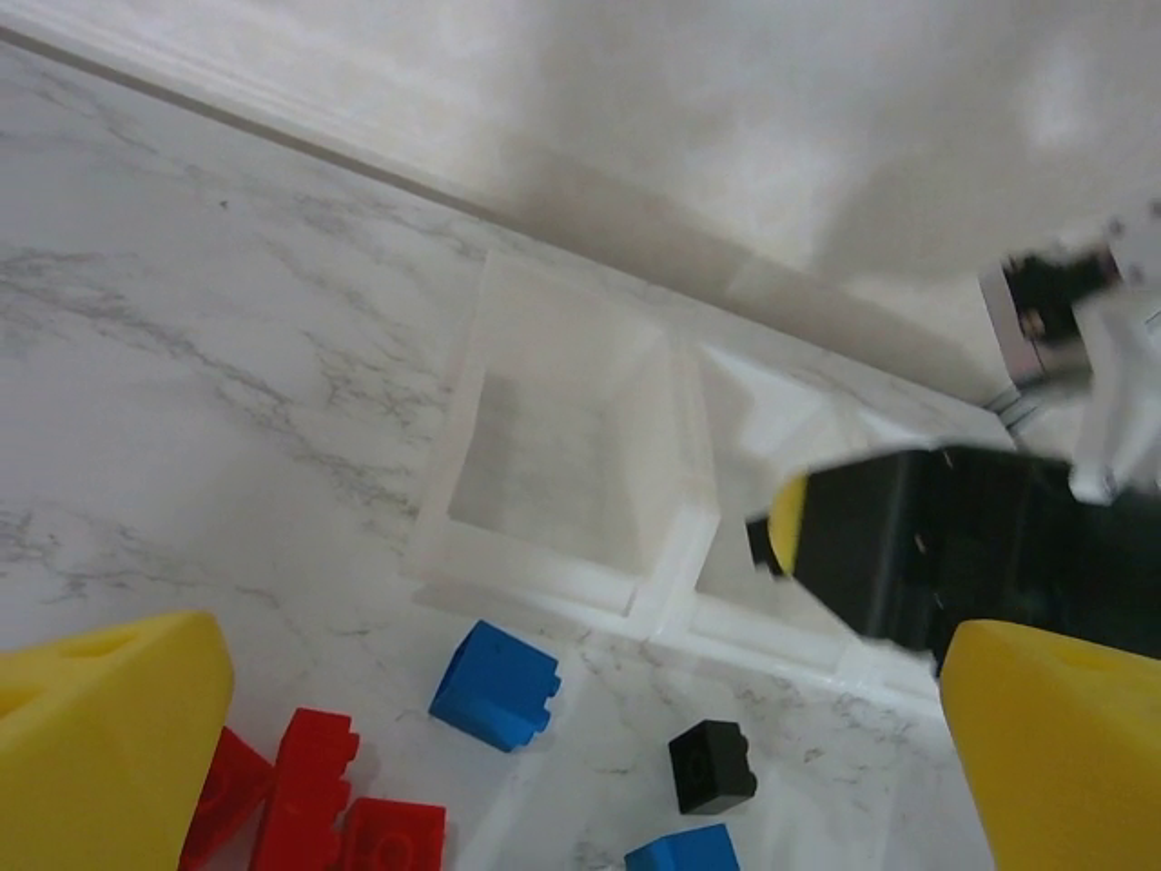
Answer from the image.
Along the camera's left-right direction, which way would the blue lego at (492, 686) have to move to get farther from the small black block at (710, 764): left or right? left
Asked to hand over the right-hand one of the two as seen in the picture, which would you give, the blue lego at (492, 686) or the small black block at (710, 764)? the small black block
